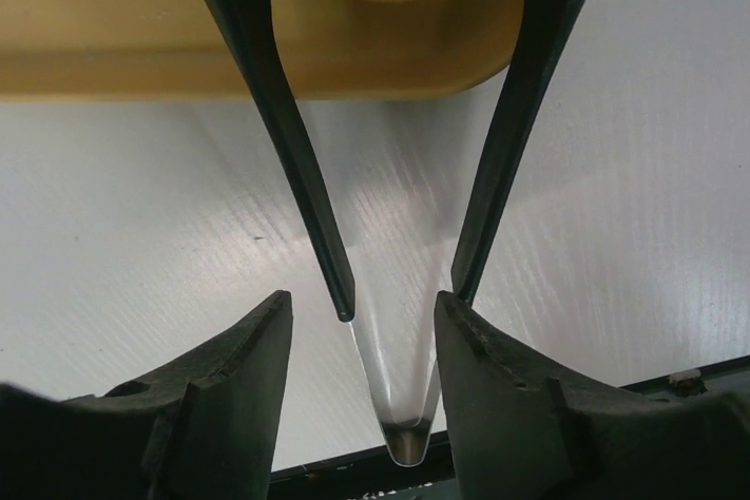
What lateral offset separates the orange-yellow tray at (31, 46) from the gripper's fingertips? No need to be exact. Left 9 cm
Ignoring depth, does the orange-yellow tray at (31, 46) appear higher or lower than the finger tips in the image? Higher
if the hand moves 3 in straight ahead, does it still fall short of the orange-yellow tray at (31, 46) No
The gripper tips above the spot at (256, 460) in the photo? Yes
